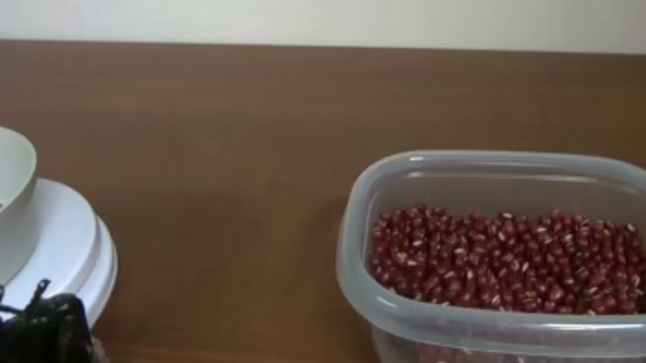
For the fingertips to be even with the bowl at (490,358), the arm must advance 0.103 m.
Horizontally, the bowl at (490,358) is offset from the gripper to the right.
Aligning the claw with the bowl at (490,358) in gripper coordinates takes 0.041 m right and 0.117 m down.
